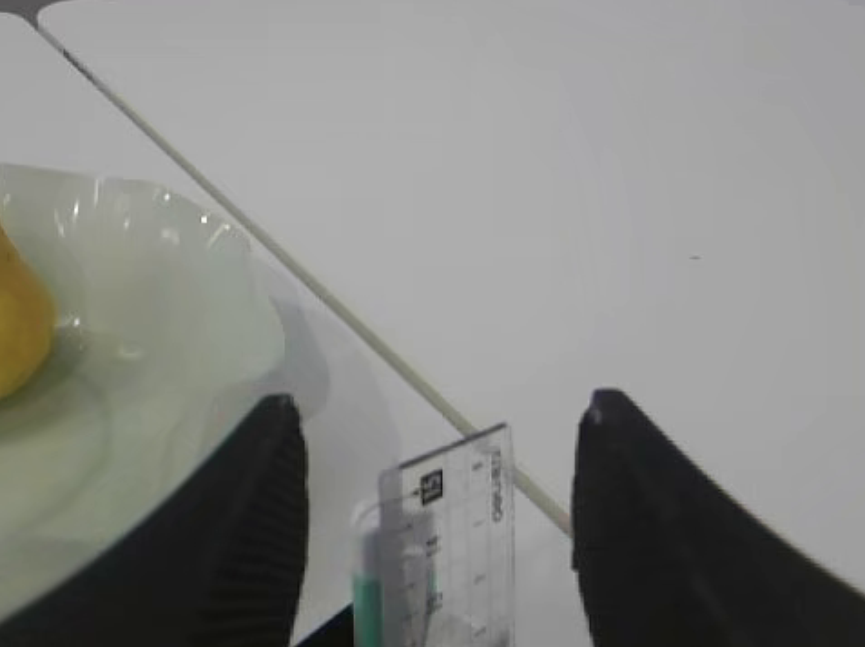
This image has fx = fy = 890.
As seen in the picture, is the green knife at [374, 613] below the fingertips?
yep
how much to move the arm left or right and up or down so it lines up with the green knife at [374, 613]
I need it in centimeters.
1.1 centimeters to the left; 4.9 centimeters down
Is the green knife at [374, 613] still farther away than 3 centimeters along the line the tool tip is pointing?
nope
